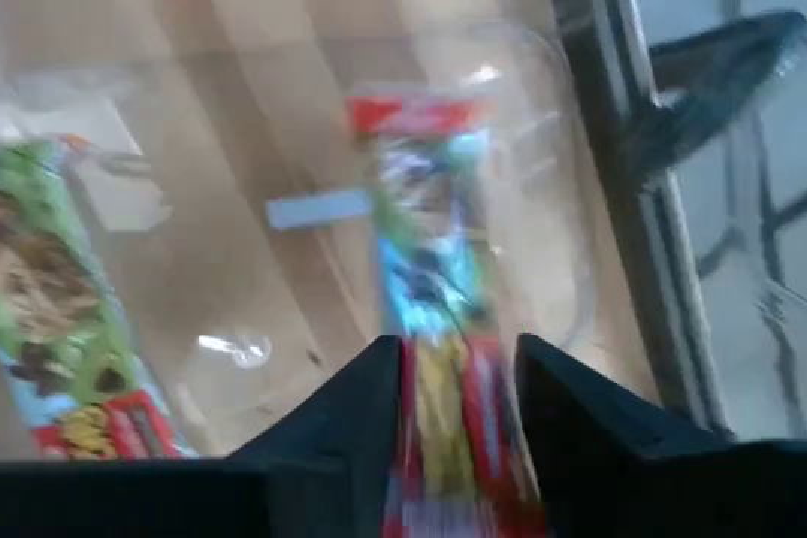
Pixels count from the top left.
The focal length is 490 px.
- What is the full left/right, up/down, forward/back move of the jaws toward the wrapper @ (x=8, y=244)? A rough figure will do.
- 12 cm left, then 2 cm up, then 3 cm forward
